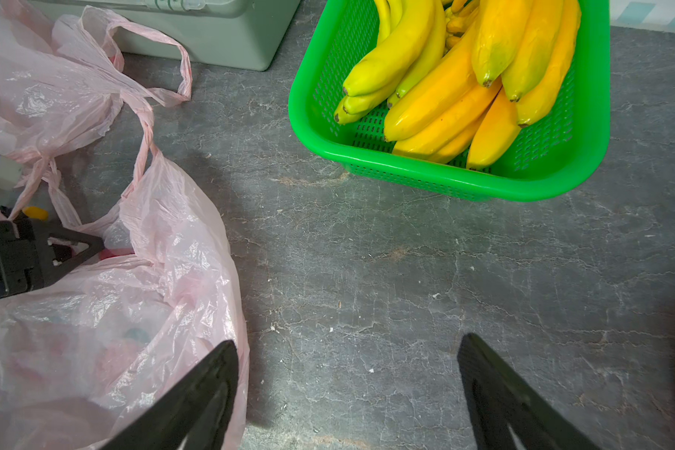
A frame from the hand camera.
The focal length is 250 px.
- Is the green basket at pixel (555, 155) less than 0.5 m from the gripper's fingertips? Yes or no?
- yes
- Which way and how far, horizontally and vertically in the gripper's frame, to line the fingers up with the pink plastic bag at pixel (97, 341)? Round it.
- left 11 in and down 6 in
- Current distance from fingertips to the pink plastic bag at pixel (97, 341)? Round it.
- 13 in
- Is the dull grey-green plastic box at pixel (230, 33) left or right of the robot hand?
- left
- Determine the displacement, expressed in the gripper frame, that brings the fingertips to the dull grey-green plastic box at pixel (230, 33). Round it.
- left 6 in, up 6 in and forward 13 in
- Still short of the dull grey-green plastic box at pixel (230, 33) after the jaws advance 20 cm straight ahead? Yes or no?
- yes
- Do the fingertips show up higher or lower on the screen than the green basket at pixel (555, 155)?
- lower
